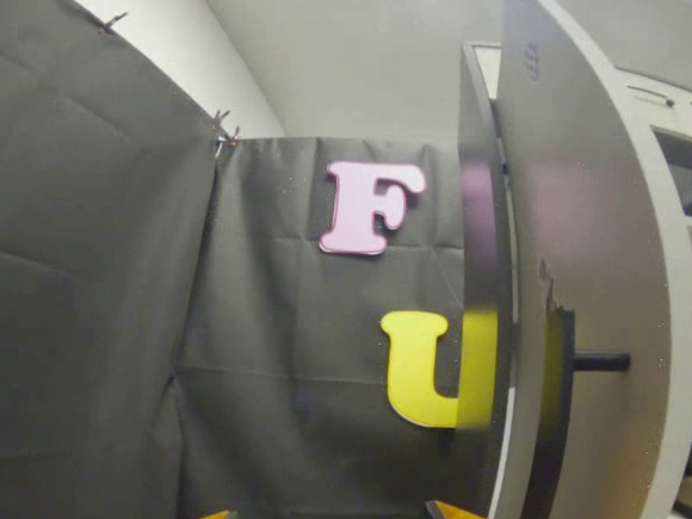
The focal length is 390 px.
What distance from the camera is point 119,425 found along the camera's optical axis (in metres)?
0.667

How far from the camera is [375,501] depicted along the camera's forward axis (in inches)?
31.96

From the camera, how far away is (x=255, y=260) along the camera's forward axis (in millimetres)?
1082

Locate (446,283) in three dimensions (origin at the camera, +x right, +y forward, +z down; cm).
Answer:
(28.8, 106.1, 7.1)

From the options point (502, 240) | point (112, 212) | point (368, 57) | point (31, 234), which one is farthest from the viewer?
point (368, 57)

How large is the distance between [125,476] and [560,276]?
36.63 inches

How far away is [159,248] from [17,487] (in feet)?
2.412

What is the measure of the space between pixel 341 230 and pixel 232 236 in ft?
1.076

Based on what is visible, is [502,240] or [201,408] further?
[201,408]

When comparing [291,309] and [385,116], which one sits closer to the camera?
[291,309]

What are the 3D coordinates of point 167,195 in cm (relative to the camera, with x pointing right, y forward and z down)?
(-48.7, 97.1, -22.1)

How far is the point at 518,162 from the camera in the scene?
38.1 cm

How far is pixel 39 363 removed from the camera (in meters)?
0.519

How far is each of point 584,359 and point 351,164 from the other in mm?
1158

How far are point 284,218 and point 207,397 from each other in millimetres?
632

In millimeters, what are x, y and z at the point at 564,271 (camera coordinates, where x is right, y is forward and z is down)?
(159, 246, 3)

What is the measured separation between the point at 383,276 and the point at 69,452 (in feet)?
3.066

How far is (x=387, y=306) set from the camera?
1037mm

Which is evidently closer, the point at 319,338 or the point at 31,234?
the point at 31,234

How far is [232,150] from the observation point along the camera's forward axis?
126.4 centimetres

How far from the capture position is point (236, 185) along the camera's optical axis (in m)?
1.196

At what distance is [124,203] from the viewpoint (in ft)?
2.657

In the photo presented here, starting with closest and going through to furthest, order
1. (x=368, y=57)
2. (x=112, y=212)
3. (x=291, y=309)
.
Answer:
(x=112, y=212) → (x=291, y=309) → (x=368, y=57)
